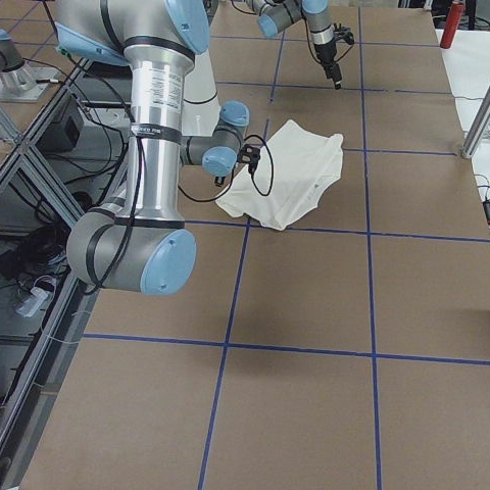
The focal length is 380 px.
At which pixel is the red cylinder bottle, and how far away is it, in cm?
(448, 35), 205.5 cm
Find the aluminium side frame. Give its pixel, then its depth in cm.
(60, 350), 185.5 cm
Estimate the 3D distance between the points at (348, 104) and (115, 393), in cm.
136.9
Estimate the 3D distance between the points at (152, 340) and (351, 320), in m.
0.549
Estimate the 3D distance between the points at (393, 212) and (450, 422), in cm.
65.2
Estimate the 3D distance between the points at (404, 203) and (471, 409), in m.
0.666
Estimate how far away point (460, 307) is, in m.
1.085
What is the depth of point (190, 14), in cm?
61.9
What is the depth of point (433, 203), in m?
1.308
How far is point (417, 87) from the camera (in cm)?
170.5
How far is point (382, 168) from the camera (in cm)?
140.2
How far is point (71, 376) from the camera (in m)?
0.970
